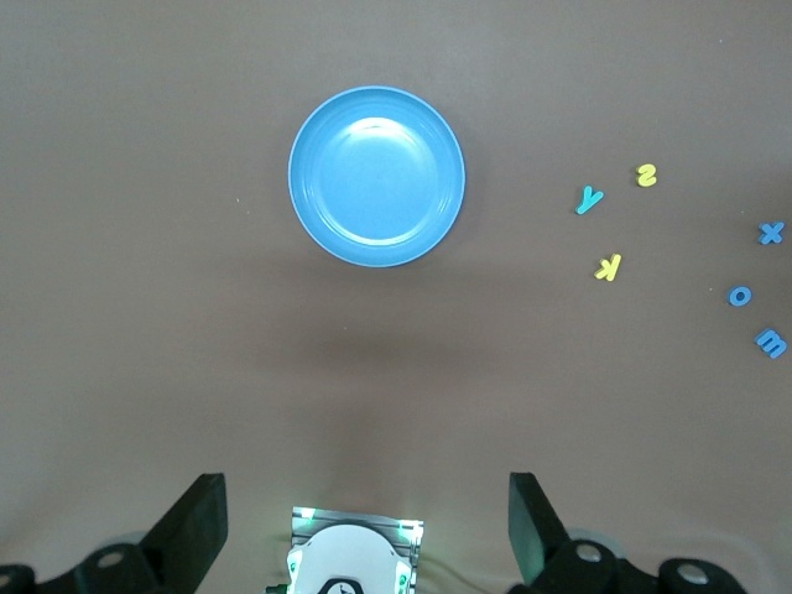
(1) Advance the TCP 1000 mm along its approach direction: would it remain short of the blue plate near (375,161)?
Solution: No
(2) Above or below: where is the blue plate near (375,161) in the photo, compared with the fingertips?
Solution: Above
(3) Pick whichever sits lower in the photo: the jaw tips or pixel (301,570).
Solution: Pixel (301,570)
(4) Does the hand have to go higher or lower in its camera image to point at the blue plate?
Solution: Up
